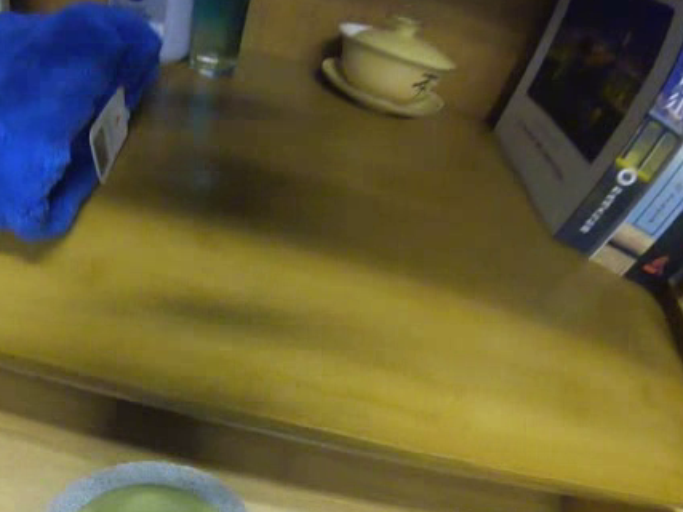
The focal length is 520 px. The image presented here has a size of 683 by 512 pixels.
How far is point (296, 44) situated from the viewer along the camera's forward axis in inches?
16.80

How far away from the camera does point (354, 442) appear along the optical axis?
17.4cm

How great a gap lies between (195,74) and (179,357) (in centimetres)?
27.7

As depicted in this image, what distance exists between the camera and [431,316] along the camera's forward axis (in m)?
0.232

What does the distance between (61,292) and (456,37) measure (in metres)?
0.399

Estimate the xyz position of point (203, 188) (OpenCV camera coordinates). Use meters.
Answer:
(-0.065, -0.039, 0.251)

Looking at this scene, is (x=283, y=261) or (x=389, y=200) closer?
(x=283, y=261)

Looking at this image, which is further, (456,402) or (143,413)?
(143,413)

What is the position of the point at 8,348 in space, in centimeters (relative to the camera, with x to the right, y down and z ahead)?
(-11.4, 3.3, 15.1)

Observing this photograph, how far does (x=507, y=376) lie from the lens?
0.222 m

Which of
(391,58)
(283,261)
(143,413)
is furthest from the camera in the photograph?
(391,58)

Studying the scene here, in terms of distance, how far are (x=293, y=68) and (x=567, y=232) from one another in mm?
253

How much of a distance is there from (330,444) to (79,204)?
0.152m

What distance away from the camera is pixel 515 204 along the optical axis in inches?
13.79

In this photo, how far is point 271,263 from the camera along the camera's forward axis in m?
0.223

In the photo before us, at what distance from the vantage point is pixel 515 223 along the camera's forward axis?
0.329m

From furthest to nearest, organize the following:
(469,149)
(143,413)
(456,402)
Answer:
(469,149), (143,413), (456,402)

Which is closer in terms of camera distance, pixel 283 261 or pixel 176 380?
pixel 176 380

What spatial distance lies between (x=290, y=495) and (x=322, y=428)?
0.124 metres

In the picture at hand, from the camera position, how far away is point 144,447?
252 millimetres

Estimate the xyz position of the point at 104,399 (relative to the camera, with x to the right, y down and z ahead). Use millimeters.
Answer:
(-134, 92, 265)

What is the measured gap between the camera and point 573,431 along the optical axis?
0.215 metres

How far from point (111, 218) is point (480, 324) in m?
0.176
